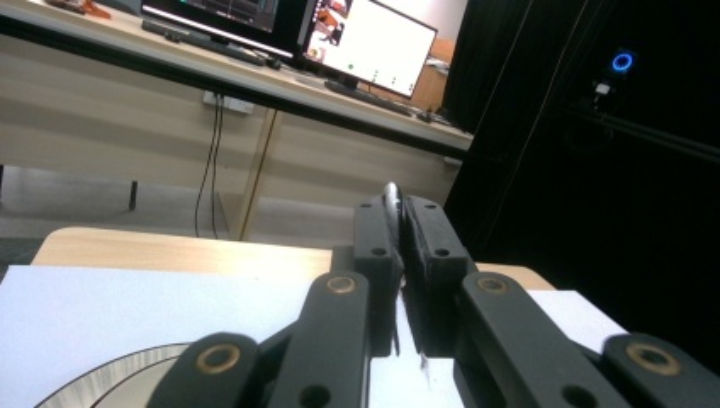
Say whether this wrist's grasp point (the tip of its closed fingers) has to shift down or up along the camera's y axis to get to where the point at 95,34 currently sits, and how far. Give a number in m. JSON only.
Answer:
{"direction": "up", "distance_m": 0.393}

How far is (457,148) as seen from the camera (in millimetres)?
1370

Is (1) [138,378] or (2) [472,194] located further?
(2) [472,194]

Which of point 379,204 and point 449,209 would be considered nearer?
point 379,204

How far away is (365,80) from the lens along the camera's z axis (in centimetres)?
176.1

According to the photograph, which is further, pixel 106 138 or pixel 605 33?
pixel 605 33

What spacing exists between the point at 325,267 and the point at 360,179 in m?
1.20

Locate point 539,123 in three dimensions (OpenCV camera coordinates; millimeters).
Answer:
(684, -311, 1405)

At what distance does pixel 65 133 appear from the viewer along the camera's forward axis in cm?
110.9

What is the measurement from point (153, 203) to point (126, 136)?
0.44m

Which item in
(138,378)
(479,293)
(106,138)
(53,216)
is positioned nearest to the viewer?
(479,293)

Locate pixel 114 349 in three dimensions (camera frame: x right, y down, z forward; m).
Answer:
(-0.177, 0.104, 0.264)

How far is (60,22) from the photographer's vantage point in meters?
0.79

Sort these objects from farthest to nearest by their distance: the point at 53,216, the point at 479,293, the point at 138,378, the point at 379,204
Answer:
the point at 53,216 > the point at 138,378 > the point at 379,204 > the point at 479,293

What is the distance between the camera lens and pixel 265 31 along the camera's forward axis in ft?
4.96

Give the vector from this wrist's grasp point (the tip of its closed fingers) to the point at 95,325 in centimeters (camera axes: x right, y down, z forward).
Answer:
(-20.9, 8.4, 16.2)

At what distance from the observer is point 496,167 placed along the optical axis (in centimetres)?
147.0

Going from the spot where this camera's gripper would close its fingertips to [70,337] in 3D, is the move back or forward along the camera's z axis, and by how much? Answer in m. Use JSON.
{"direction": "forward", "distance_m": 0.147}

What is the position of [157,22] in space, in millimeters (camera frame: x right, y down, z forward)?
(-754, -672, 1355)

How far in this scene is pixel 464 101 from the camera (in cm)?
203.2

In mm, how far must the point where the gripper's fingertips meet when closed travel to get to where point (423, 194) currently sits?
1791

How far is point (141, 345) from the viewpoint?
0.27 metres

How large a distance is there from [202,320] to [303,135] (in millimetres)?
1212

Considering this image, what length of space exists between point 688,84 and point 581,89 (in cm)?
30.7

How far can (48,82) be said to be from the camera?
1.04 m

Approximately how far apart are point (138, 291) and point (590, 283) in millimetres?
1464

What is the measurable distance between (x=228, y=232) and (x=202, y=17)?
0.84 metres
